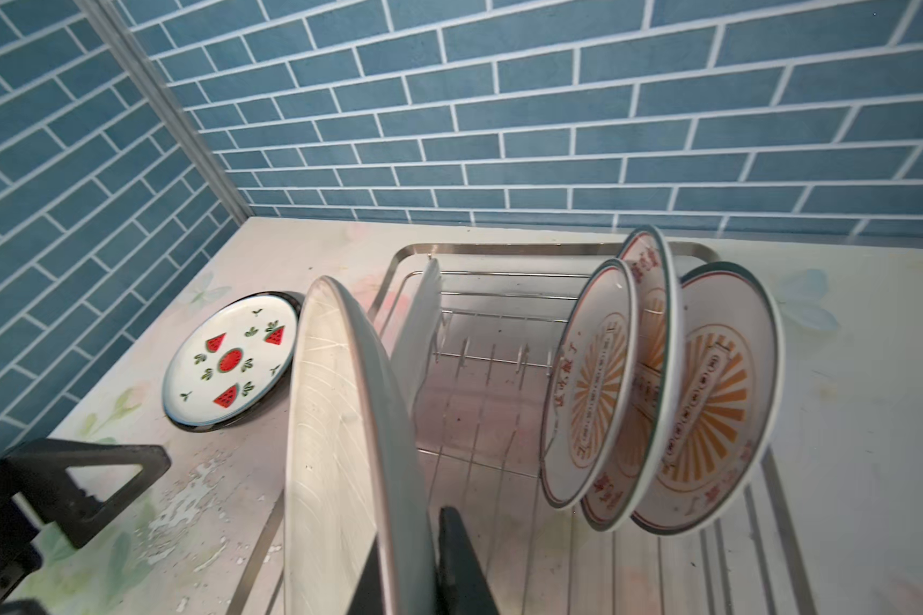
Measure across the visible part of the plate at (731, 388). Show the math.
Physical size ≈ 14.8 cm
Edges: (692, 530), (745, 269)
Size in the image = √((745 - 692)² + (530 - 269)²) = 266 px
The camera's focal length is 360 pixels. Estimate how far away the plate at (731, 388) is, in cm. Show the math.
Distance = focal length · physical size / size in the image = 360 · 14.8 / 266 = 20.0 cm
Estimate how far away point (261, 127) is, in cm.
66.3
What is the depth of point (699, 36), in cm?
35.5
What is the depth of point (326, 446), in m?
0.208
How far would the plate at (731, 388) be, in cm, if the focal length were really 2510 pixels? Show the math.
Distance = focal length · physical size / size in the image = 2510 · 14.8 / 266 = 139.7 cm
